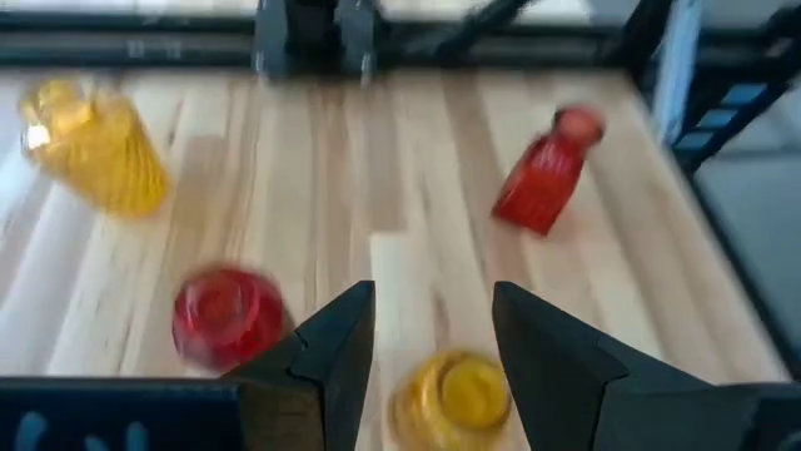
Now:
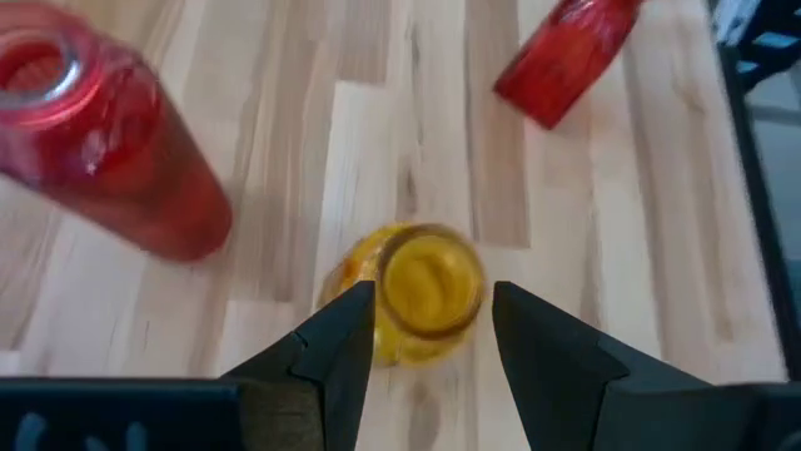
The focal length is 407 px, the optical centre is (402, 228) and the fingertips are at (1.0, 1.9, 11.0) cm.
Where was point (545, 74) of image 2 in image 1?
[528, 199]
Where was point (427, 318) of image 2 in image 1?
[475, 417]
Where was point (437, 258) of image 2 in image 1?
[477, 375]
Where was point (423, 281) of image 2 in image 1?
[467, 393]
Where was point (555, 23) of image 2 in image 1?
[527, 166]
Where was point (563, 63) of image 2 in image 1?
[540, 191]
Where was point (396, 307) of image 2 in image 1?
[452, 412]
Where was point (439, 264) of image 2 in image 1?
[480, 380]
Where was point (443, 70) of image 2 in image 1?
[449, 209]
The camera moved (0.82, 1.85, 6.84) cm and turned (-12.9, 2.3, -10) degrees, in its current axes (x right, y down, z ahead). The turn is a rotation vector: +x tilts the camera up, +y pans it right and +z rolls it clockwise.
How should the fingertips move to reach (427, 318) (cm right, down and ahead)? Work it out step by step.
Same point in image 1: (475, 417)
Lens distortion: small
With the camera's turn undone = (475, 417) rotated by (12.9, -2.3, 10) degrees = (430, 322)
Disparity in y = 322 − 318 = 4 px, too small to triangulate
Estimated depth ≈ 12.5 cm
Right of the camera = (x − centre x) × depth ÷ focal length = (427 − 402) × 12.5 ÷ 407 = 0.8 cm
Down from the camera = (y − centre y) × depth ÷ focal length = (318 − 228) × 12.5 ÷ 407 = 2.8 cm
From the fingertips = (right, down, depth) − fingertips = (0.8, 2.8, 12.5) − (1.0, 1.9, 11.0) = (-0.2, 0.9, 1.5) cm
Between the fingers? maybe
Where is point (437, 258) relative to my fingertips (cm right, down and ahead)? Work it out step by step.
Same point in image 1: (477, 375)
Lens distortion: small
With the camera's turn undone = (477, 375) rotated by (12.9, -2.3, 10) degrees = (439, 286)
Disparity in y = 286 − 258 = 28 px
Pixels from centre = 286 − 228 = 58 px
Depth = (focal length × move down − pixels from centre × move ahead) ÷ disparity = (407 × 1.85 − 58 × 6.84) ÷ 28 = (752.95 − 396.72) ÷ 28 = 356.23 ÷ 28 = 12.7 cm
Right of the camera = (x − centre x) × depth ÷ focal length = (437 − 402) × 12.7 ÷ 407 = 1.1 cm
Down from the camera = (y − centre y) × depth ÷ focal length = (258 − 228) × 12.7 ÷ 407 = 0.9 cm
From the fingertips = (right, down, depth) − fingertips = (1.1, 0.9, 12.7) − (1.0, 1.9, 11.0) = (0.1, -1.0, 1.7) cm
Between the fingers? no
